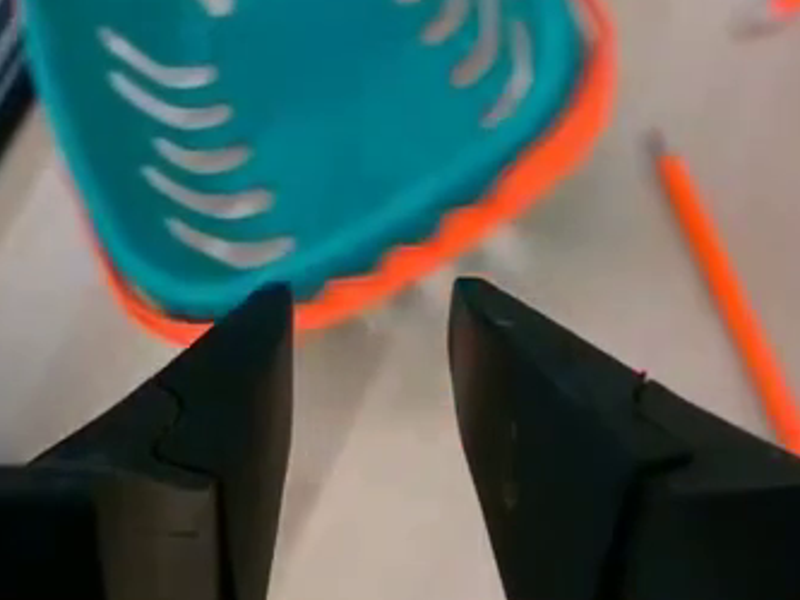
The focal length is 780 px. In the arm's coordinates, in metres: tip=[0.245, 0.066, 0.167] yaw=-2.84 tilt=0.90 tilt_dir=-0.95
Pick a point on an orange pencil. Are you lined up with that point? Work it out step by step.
Orange pencil: at (743, 325)
Where the gripper would land if lowered vertically: (522, 487)
Gap right in the image: about 0.077 m
Gap up in the image: about 0.045 m
Image right, in the arm's axes = (cos(yaw), sin(yaw)) = (cos(-2.84), sin(-2.84)) = (-0.955, -0.297)
Image up, in the arm's axes = (-sin(yaw), cos(yaw)) = (0.297, -0.955)
Move = gap right * image right + gap up * image up = 0.077 * (-0.955, -0.297) + 0.045 * (0.297, -0.955) = (-0.060, -0.066) m
Target = tip + move = (0.245, 0.066) + (-0.060, -0.066) = (0.185, 0.000) m
Length of the move = sqrt((-0.060)^2 + (-0.066)^2) = 0.089 m
Lined up (within 0.02 m)? 0.089 >= 0.02, so no
